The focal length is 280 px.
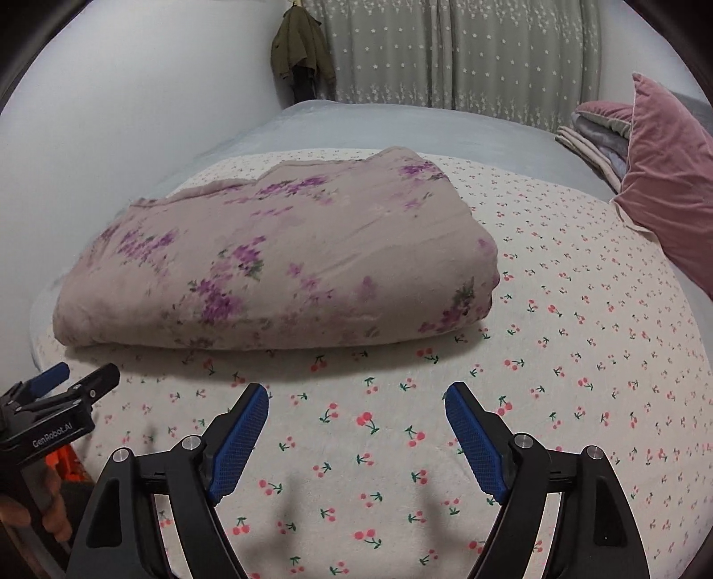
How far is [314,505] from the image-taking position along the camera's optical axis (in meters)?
0.135

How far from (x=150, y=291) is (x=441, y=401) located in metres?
0.261

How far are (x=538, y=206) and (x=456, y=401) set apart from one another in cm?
40.7

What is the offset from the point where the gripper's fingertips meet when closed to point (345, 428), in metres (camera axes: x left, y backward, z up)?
(0.010, -0.039, -0.043)

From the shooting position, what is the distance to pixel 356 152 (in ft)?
1.683

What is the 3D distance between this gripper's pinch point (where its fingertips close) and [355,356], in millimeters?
75

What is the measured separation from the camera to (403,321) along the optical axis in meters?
0.173

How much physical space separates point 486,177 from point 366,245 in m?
0.387

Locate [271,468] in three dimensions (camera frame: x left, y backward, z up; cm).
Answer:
(5.8, -15.2, -10.6)

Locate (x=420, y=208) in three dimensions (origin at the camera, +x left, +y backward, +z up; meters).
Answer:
(-0.047, -0.195, 0.077)

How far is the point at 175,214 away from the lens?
0.289 meters

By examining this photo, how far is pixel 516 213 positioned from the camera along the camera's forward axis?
33.1 centimetres

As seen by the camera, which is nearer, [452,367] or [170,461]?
[170,461]

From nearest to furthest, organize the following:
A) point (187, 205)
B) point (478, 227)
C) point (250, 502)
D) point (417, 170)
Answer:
1. point (250, 502)
2. point (478, 227)
3. point (417, 170)
4. point (187, 205)

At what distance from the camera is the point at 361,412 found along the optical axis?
17.5cm

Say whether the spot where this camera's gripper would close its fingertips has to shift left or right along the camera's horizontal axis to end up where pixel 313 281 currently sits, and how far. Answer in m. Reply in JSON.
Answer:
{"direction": "left", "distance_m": 0.030}

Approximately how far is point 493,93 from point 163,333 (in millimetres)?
2319

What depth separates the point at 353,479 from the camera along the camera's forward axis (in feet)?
0.476

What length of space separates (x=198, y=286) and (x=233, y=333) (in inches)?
2.13

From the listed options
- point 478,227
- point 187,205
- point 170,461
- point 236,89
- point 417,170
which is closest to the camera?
point 170,461

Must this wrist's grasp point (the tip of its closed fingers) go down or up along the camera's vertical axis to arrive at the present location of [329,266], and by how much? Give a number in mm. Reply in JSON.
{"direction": "up", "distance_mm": 64}

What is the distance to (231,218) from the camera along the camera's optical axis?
0.250 m

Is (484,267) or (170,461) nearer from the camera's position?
(170,461)

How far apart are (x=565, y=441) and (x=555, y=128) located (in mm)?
2334

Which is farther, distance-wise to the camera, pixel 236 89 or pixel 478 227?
pixel 236 89

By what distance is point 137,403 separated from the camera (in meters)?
0.183

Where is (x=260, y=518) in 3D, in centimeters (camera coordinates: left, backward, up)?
(6.3, -12.8, -13.4)
